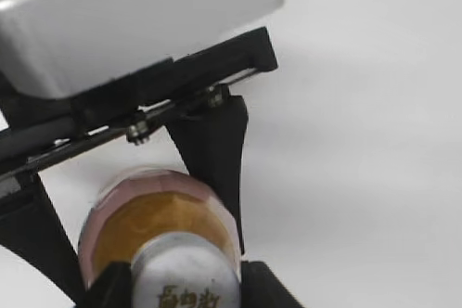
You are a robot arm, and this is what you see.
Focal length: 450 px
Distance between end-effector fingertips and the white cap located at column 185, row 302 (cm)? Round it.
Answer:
1 centimeter
